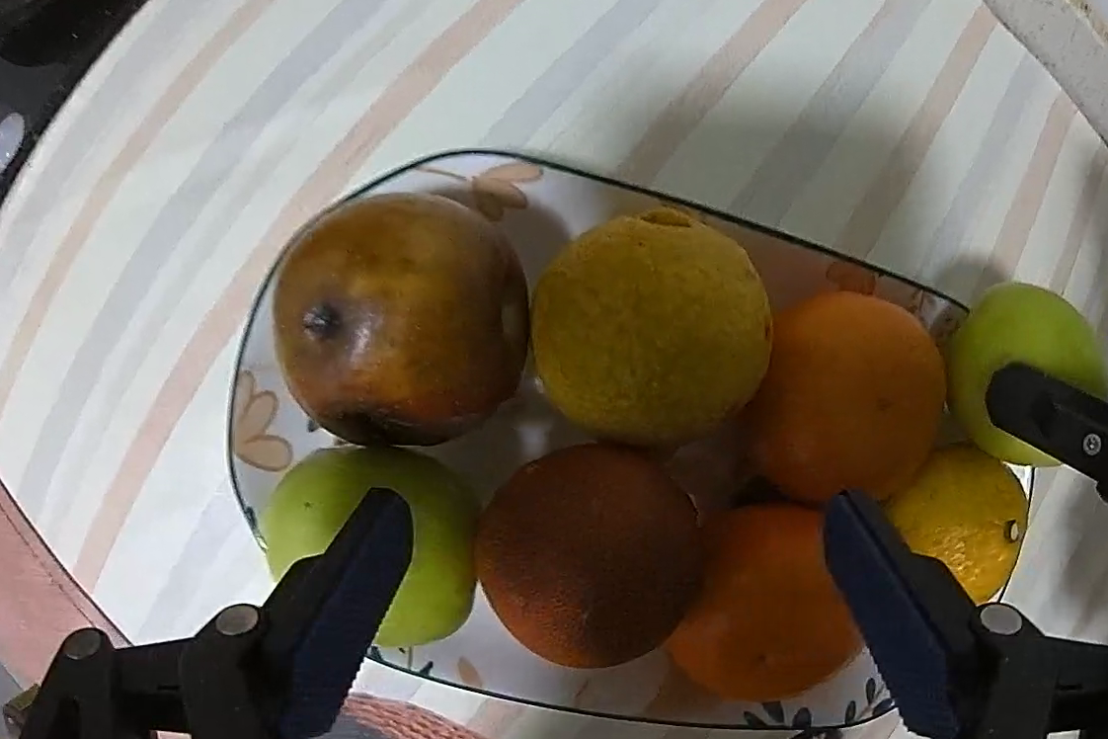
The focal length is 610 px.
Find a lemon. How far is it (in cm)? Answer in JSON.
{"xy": [962, 532], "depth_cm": 14.8}
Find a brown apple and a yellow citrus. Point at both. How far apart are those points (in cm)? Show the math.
Brown apple: pixel (399, 319), depth ≈ 11.7 cm
Yellow citrus: pixel (651, 329), depth ≈ 13.0 cm
Difference in the image plane ≈ 5.1 cm
Depth difference = 13.0 - 11.7 = 1.3 cm
Total distance = √(difference in the image plane² + depth difference²) = √(5.1² + 1.3²) = 5.3 cm
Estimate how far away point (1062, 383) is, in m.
0.128
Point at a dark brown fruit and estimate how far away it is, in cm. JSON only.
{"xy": [587, 556], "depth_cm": 12.8}
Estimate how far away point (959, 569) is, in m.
0.147
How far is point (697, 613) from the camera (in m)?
0.145
